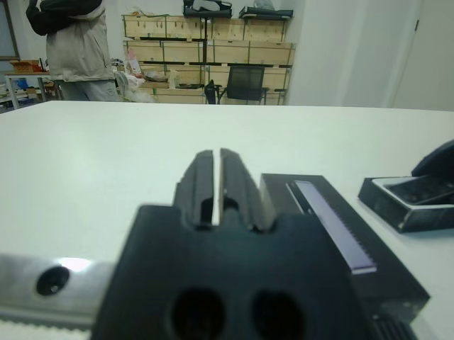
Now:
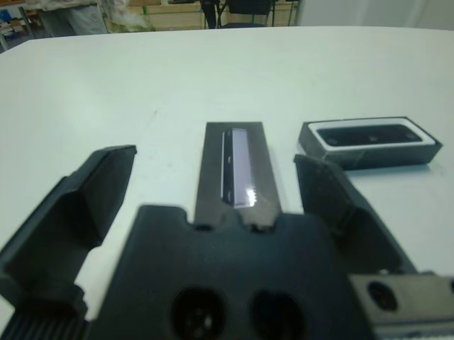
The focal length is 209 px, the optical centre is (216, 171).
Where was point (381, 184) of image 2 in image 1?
out of view
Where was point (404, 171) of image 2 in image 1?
out of view
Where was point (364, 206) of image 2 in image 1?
on the gripper
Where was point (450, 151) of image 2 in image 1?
out of view
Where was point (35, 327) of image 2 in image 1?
on the gripper
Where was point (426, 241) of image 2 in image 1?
out of view
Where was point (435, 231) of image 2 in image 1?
out of view
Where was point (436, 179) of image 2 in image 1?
out of view
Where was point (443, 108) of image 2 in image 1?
out of view
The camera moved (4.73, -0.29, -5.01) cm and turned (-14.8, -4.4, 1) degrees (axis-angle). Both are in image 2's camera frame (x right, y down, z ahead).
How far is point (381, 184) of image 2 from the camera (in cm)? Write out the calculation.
In image 1: out of view, so can't triangulate
Estimated depth ≈ 19.1 cm
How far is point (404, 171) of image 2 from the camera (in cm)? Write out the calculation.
In image 1: out of view, so can't triangulate
Estimated depth ≈ 20.2 cm
